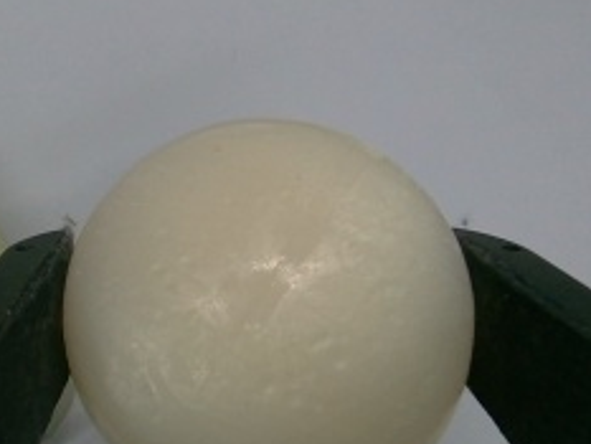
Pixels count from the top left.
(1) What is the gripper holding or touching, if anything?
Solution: It has a round, shiny, cream-colored object between its fingers.
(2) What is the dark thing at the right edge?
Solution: It is one of the gripper's fingers.
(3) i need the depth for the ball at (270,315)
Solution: 2.9 inches
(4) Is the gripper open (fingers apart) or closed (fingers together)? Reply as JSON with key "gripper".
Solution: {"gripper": "open"}
